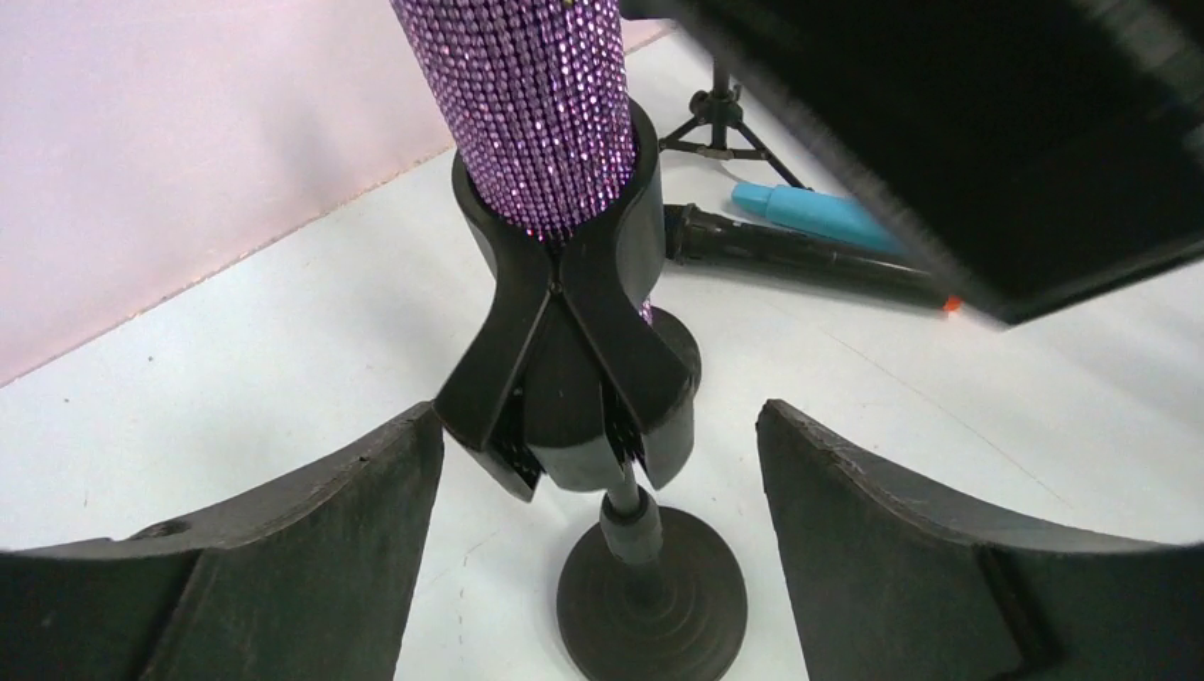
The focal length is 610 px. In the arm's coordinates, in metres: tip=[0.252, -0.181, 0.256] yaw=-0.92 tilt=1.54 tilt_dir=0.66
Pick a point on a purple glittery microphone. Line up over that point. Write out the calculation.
Purple glittery microphone: pixel (520, 57)
Going straight down, the gripper lands at: (599, 419)
Gap right in the picture ≈ -0.003 m
Gap up in the picture ≈ 0.026 m
Picture right, in the arm's axes = (cos(yaw), sin(yaw)) = (cos(-0.92), sin(-0.92)) = (0.606, -0.796)
Picture up, in the arm's axes = (-sin(yaw), cos(yaw)) = (0.796, 0.606)
Move = gap right × picture right + gap up × picture up = -0.003 × (0.606, -0.796) + 0.026 × (0.796, 0.606) = (0.019, 0.018) m
New position = tip + move = (0.252, -0.181) + (0.019, 0.018) = (0.271, -0.163) m
Length of the move = √(0.019² + 0.018²) = 0.026 m
Lined up to begin with (within 0.02 m)? 0.026 ≥ 0.02, so no
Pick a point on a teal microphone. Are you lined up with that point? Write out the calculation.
Teal microphone: pixel (825, 216)
Going straight down, the gripper lands at: (599, 419)
Gap right in the picture ≈ 0.152 m
Gap up in the picture ≈ 0.305 m
Picture right, in the arm's axes = (cos(yaw), sin(yaw)) = (cos(-0.92), sin(-0.92)) = (0.606, -0.796)
Picture up, in the arm's axes = (-sin(yaw), cos(yaw)) = (0.796, 0.606)
Move = gap right × picture right + gap up × picture up = 0.152 × (0.606, -0.796) + 0.305 × (0.796, 0.606) = (0.335, 0.064) m
New position = tip + move = (0.252, -0.181) + (0.335, 0.064) = (0.587, -0.117) m
Length of the move = √(0.335² + 0.064²) = 0.341 m
Lined up (within 0.02 m)? 0.341 ≥ 0.02, so no
